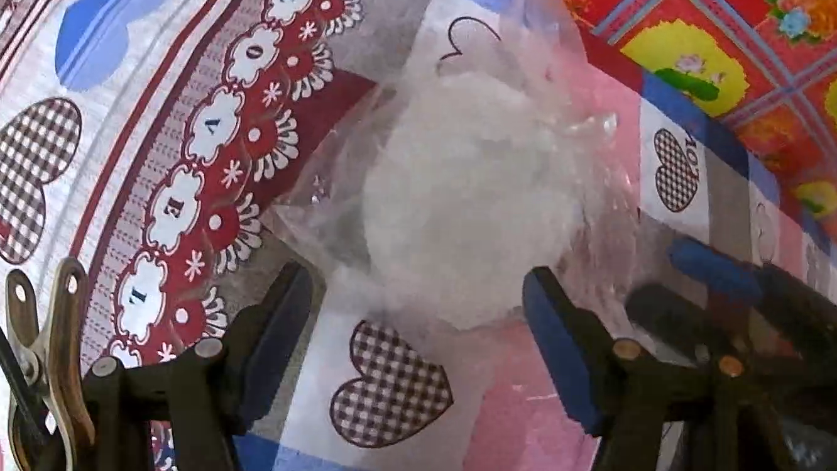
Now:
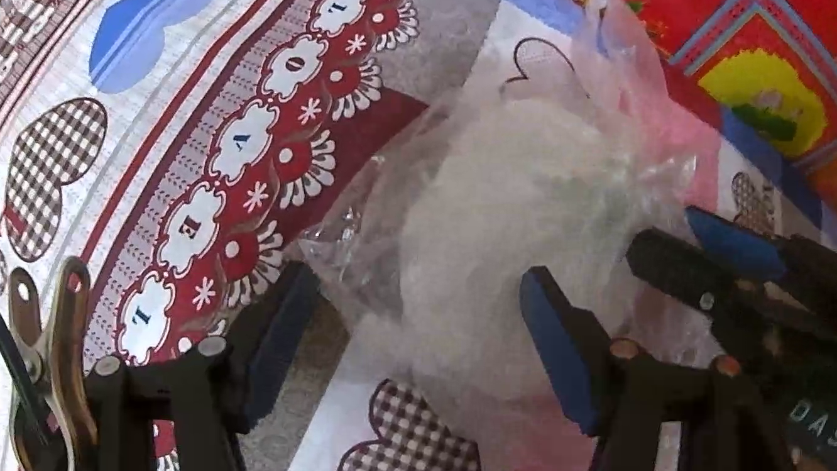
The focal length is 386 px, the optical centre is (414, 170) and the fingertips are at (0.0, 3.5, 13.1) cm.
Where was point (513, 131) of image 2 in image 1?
[451, 101]
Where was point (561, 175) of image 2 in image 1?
[496, 137]
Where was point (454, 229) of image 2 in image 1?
[405, 186]
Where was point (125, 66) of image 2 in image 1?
[93, 63]
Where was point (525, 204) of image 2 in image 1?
[464, 161]
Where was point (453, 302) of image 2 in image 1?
[411, 249]
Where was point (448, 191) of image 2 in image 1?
[398, 154]
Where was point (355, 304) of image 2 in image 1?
[329, 259]
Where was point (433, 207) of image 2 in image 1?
[387, 171]
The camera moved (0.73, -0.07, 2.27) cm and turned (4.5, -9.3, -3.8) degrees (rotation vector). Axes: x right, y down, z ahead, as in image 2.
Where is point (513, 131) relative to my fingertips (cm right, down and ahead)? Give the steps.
Match in image 1: (451, 101)
Lens distortion: small
Corrected for the turn = (451, 101) rotated by (-4.5, 9.3, 3.8) degrees = (519, 135)
Parallax in x = 519 - 513 = 6 px, too small to triangulate
Depth by eye ≈ 14.7 cm
Right of the camera = (x - centre x) * depth / focal length = (513 - 414) * 14.7 / 386 = 3.8 cm
Down from the camera = (y - centre y) * depth / focal length = (131 - 170) * 14.7 / 386 = -1.5 cm
Offset = (right, down, depth) - fingertips = (3.8, -1.5, 14.7) - (0.0, 3.5, 13.1) = (3.8, -5.0, 1.6) cm
Would closing now pinch that exact spot? no
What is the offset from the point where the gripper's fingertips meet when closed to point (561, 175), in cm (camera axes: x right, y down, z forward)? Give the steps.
Match in image 1: (496, 137)
Lens distortion: small
Corrected for the turn = (496, 137) rotated by (-4.5, 9.3, 3.8) degrees = (565, 174)
Parallax in x = 565 - 561 = 4 px, too small to triangulate
Depth by eye ≈ 13.7 cm
Right of the camera ≈ 5.5 cm
Down from the camera ≈ 0.2 cm
Offset = (right, down, depth) - fingertips = (5.5, 0.2, 13.7) - (0.0, 3.5, 13.1) = (5.5, -3.3, 0.6) cm
Would closing now pinch that exact spot? no
